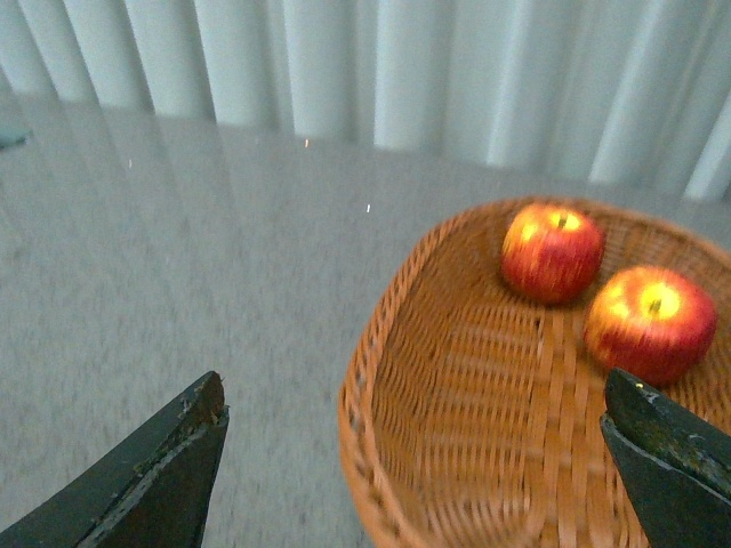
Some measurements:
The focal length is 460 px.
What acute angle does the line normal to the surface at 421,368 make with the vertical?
About 61 deg
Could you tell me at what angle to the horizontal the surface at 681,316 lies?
About 17 deg
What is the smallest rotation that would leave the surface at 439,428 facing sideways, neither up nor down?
About 87 deg
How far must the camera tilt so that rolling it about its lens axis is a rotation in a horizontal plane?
About 54 deg
